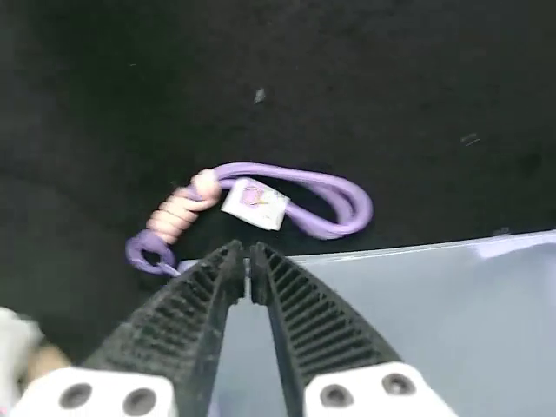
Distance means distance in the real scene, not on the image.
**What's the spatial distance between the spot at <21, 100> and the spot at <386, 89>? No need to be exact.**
23 cm

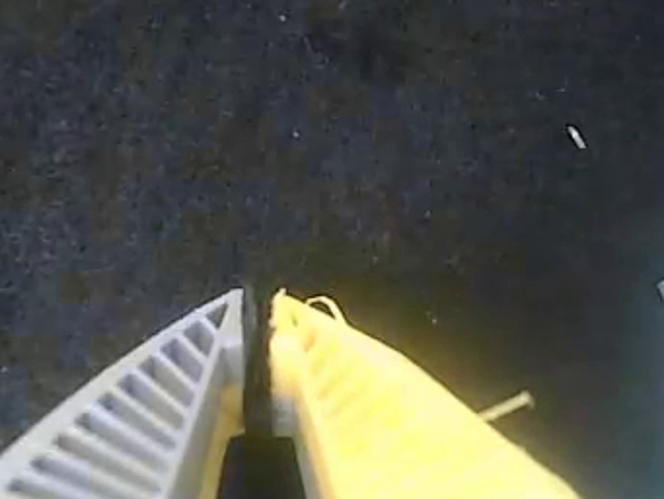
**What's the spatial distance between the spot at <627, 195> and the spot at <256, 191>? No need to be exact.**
7 cm

